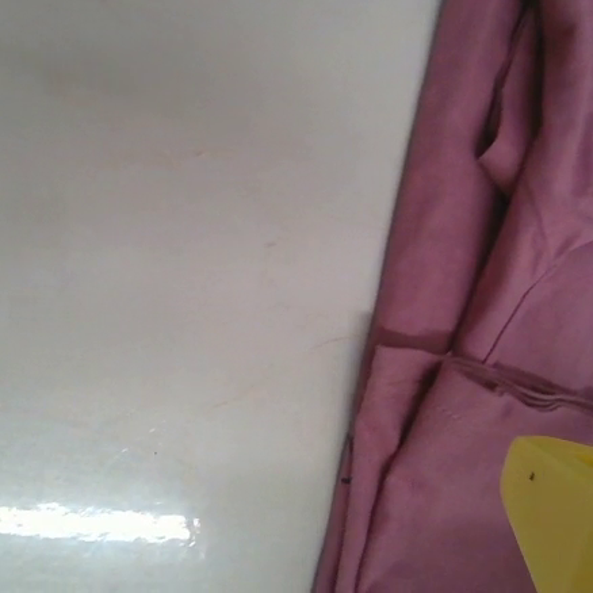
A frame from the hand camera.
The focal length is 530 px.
the mauve t-shirt at (x=525, y=255) depth estimate: 22.3 cm
